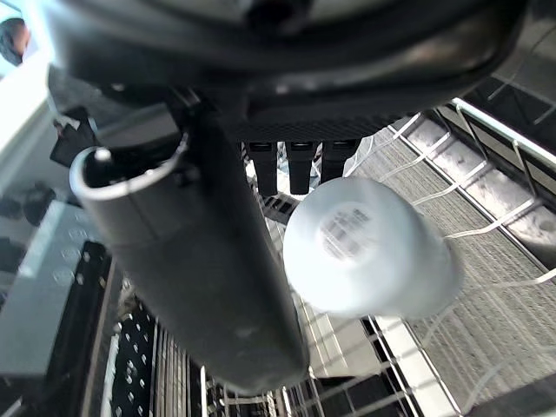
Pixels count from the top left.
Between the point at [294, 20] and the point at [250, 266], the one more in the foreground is the point at [294, 20].
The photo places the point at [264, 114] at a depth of 2.4 inches.
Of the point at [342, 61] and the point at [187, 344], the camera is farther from the point at [187, 344].
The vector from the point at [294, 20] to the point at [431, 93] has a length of 1.2 inches.
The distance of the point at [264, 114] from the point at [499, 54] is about 1.9 inches.
